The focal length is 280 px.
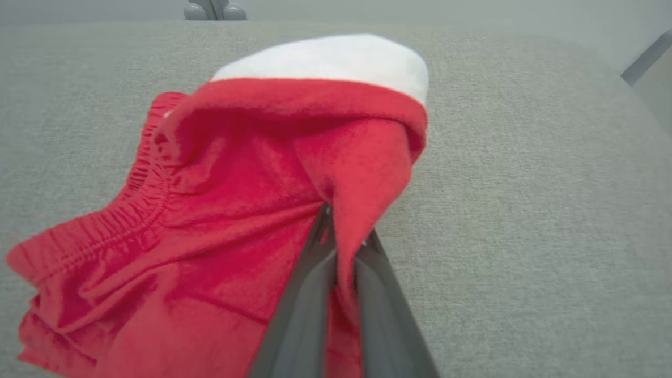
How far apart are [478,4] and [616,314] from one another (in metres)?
0.577

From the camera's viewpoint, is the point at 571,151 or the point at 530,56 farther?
the point at 530,56

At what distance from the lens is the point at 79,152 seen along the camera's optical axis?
0.572 feet

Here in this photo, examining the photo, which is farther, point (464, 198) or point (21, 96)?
point (21, 96)

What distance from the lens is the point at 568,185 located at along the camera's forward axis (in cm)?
18.8

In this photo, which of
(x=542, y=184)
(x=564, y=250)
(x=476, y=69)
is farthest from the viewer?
(x=476, y=69)

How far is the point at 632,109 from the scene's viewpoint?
0.243m

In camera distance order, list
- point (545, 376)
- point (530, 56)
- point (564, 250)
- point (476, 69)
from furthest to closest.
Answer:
1. point (530, 56)
2. point (476, 69)
3. point (564, 250)
4. point (545, 376)

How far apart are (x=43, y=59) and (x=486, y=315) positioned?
385 millimetres

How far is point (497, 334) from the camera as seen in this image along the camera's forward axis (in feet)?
0.459

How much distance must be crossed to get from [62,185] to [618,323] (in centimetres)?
32.9

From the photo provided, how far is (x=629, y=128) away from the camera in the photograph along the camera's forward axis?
0.742 ft

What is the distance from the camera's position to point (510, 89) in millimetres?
232

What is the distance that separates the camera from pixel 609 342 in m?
0.141

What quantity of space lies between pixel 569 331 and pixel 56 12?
33.53 inches

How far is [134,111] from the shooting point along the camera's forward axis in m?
0.193

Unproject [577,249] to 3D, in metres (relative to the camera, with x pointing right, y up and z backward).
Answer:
(0.144, -0.036, -0.165)

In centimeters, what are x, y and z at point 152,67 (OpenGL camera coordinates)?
(-15.0, 9.9, -22.0)

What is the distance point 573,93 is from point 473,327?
23.0 centimetres

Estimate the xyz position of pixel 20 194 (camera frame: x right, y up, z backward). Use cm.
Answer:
(-19.2, -0.4, -15.8)

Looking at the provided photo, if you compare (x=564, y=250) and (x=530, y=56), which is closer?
(x=564, y=250)

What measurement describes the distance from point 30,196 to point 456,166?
0.268 meters

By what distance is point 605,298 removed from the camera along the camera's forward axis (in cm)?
15.2
